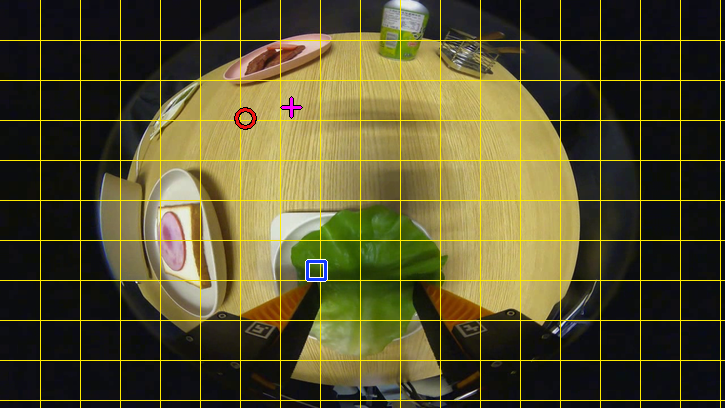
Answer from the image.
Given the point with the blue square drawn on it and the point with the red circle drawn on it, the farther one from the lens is the point with the red circle drawn on it.
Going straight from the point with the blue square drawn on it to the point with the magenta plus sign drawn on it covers 19.9 centimeters.
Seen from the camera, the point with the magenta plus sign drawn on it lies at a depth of 16.9 centimeters.
